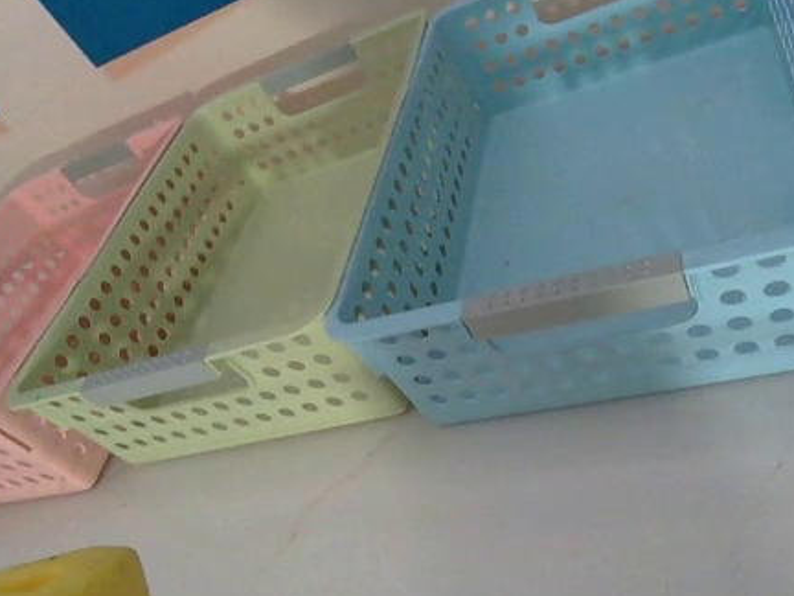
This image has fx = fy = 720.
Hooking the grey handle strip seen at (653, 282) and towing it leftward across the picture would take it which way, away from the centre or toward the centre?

toward the centre

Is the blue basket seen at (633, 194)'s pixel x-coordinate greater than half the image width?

yes

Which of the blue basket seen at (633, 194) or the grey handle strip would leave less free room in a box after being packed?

the blue basket

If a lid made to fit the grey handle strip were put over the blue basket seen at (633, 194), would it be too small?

yes

